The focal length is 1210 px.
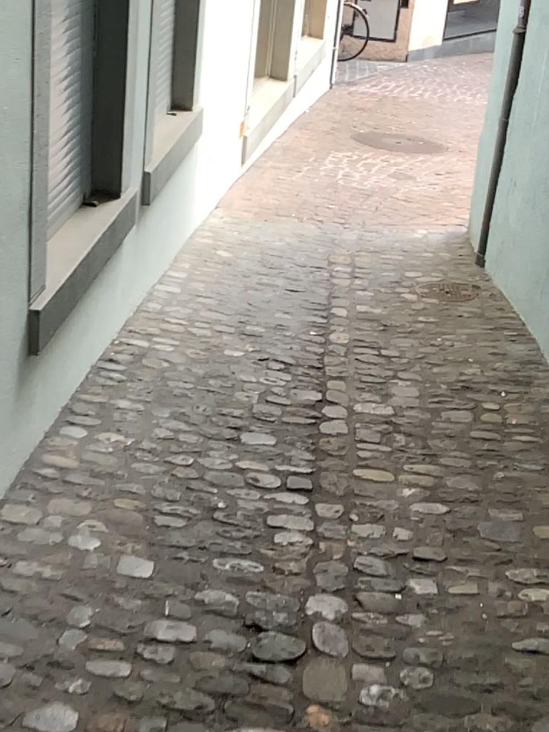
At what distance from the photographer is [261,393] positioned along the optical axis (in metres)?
4.05

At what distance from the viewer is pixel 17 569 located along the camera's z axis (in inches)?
113

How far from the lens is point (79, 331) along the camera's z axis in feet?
12.7

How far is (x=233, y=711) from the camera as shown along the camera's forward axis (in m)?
2.50

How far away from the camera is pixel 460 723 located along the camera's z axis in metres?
2.53

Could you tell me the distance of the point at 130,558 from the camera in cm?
298

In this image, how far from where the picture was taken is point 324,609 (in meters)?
2.88

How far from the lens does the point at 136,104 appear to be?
4335 mm

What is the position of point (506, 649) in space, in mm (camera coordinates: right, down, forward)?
(519, 634, 2779)

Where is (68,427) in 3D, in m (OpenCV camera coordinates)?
(-0.61, 0.18, 3.61)

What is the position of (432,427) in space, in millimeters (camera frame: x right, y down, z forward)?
(506, 196, 3920)

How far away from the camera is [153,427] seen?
370cm
